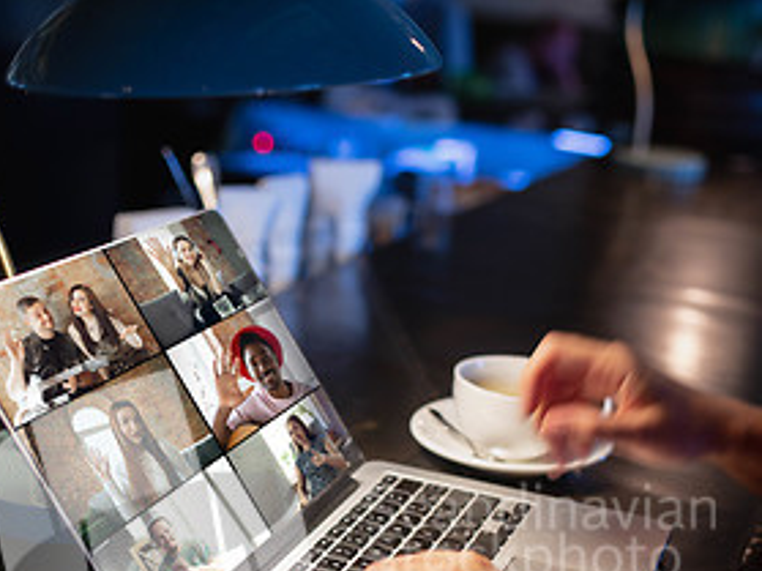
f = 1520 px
<question>Length of the white saucer (cm)?</question>
<answer>13.4 centimetres</answer>
